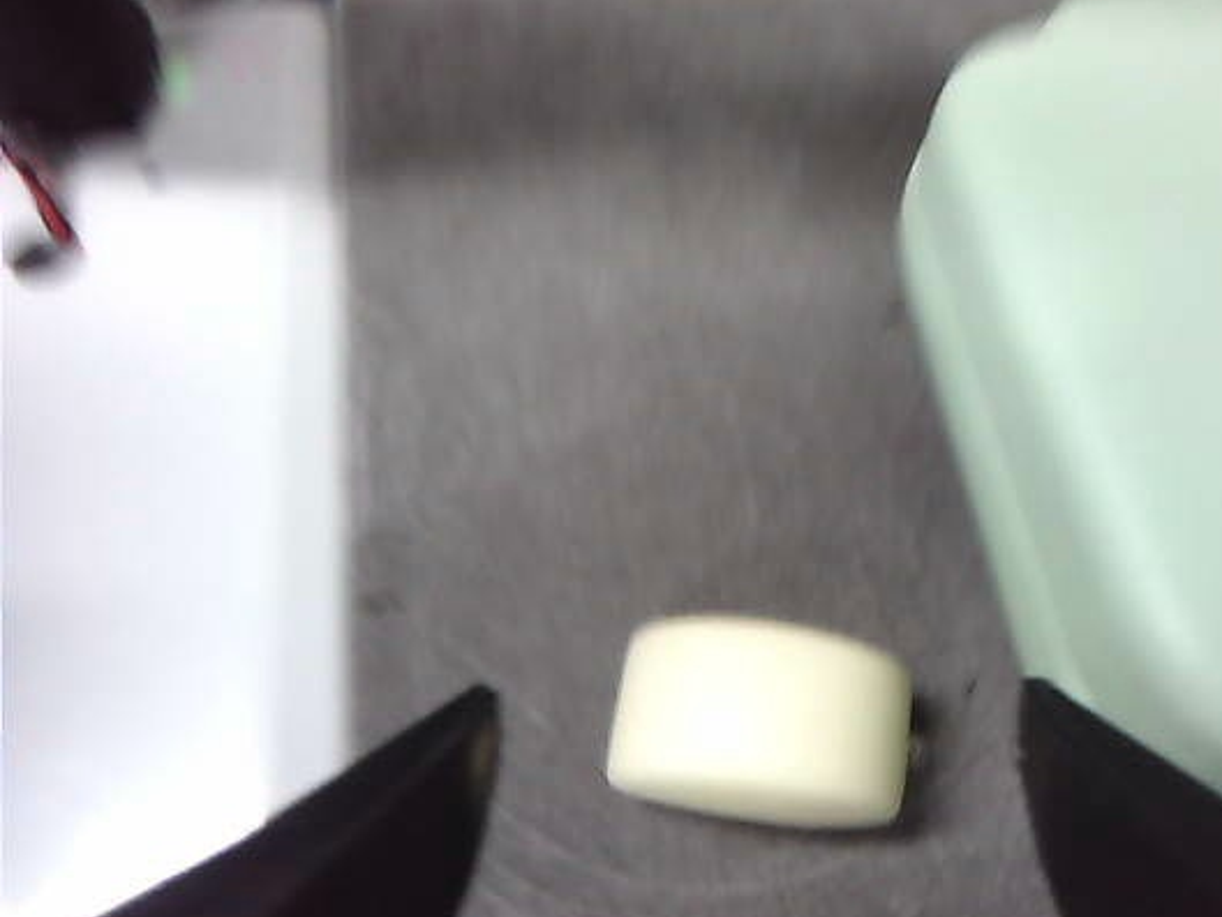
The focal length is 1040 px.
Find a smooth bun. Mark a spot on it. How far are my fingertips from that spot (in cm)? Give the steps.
Where the fingertips would meet: pixel (766, 717), depth ~ 12.3 cm
Smooth bun: pixel (761, 724), depth ~ 20.5 cm
Forward = object depth - fingertip depth = 20.5 - 12.3 = 8.2 cm
Right of the fingertips ~ 0.0 cm
Down from the fingertips ~ 2.1 cm
Straight-line distance = sqrt(forward**2 + right**2 + down**2) = sqrt(8.2**2 + 0.0**2 + 2.1**2) = 8.5 cm
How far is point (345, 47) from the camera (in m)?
0.339
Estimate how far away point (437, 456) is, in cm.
27.2
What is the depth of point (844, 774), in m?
0.206
